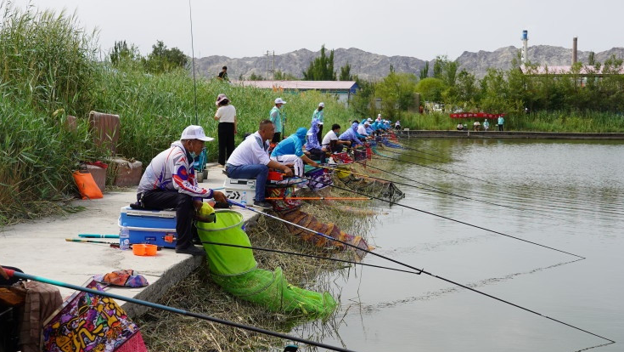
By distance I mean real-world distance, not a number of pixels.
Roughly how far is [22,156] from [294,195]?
3744mm

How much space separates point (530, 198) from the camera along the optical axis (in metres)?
16.2

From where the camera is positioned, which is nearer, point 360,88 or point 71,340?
point 71,340

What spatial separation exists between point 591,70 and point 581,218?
44.1 meters

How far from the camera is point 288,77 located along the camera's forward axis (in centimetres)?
7063

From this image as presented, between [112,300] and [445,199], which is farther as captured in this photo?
[445,199]

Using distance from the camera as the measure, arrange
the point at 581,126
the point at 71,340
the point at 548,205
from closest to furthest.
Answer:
1. the point at 71,340
2. the point at 548,205
3. the point at 581,126

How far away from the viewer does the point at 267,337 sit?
5963 mm

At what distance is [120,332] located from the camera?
3766 mm

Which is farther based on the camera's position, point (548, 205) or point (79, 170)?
point (548, 205)

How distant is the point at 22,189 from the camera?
8.25 meters

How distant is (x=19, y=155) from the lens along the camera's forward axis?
8069mm

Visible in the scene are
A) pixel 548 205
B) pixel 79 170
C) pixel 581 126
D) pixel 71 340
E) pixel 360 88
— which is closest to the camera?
pixel 71 340

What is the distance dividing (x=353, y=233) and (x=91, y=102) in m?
4.48

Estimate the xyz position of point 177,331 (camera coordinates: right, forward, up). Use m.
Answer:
(-0.93, 5.22, -1.07)

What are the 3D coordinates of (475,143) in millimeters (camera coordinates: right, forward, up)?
(7872, 37296, 1573)

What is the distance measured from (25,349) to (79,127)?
672cm

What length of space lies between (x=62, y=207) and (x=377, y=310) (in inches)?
144

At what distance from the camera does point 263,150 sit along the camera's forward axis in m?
9.15

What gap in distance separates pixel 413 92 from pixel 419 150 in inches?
1046

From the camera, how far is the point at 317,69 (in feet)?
253

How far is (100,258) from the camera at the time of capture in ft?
19.4

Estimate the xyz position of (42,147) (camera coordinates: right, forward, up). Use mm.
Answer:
(-3070, 8551, 324)
